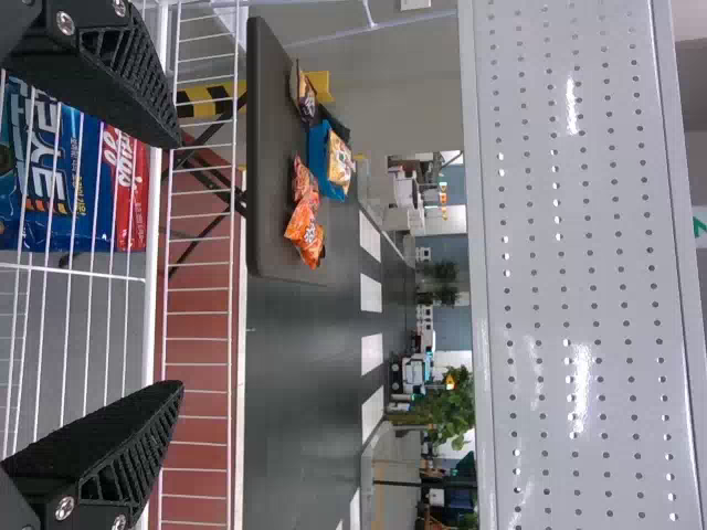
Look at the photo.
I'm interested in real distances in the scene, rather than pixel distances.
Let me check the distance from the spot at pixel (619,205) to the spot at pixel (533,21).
Roughly 196 mm
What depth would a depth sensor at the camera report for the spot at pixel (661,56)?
Roughly 393 mm
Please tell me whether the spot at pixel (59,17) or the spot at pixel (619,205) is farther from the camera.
The spot at pixel (619,205)
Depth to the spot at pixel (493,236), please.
Roughly 401 mm
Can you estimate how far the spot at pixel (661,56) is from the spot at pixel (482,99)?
Roughly 162 mm
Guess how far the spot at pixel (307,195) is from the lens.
Roughly 1445 mm
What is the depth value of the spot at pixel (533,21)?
Roughly 415 mm
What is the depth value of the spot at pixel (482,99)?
Roughly 417 mm
